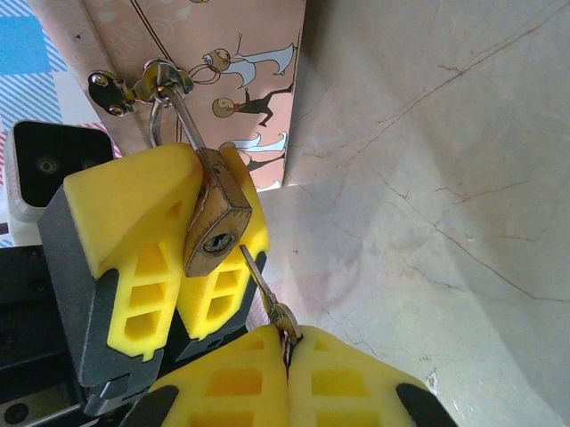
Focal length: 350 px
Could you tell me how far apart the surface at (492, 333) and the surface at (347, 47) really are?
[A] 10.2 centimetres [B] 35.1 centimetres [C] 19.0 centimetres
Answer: [A]
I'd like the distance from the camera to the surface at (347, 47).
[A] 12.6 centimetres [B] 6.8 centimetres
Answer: [A]
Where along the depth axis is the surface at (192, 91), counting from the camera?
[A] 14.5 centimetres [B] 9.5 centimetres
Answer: [A]
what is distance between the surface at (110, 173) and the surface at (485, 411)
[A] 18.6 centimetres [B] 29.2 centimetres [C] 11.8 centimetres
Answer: [C]
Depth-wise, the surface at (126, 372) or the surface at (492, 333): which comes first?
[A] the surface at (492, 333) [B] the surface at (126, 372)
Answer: [A]
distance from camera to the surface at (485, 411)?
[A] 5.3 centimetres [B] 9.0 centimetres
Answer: [B]
